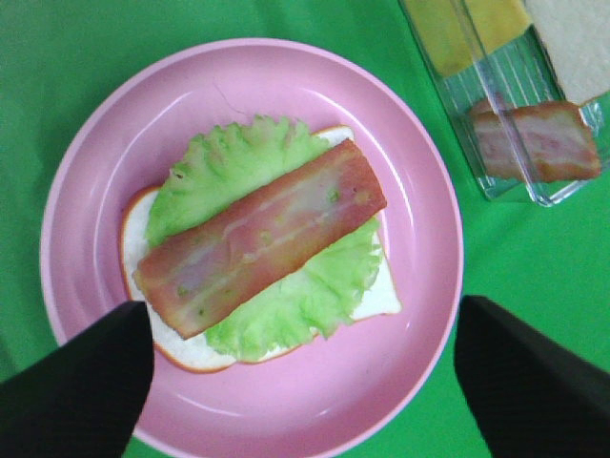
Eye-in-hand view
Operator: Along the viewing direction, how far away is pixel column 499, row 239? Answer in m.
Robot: 0.315 m
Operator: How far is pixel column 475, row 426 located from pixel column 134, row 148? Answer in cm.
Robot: 26.0 cm
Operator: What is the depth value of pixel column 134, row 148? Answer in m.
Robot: 0.223 m
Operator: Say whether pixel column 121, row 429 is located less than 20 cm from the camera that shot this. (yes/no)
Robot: yes
